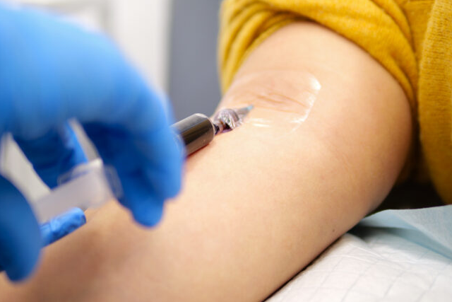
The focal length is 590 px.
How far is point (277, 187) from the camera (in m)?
0.303
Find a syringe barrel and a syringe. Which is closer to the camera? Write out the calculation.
Syringe barrel: pixel (195, 131), depth ≈ 30.6 cm
Syringe: pixel (107, 179), depth ≈ 26.9 cm
Depths: 26.9 < 30.6
Answer: syringe
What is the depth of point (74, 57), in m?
0.225
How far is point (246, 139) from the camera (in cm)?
32.1
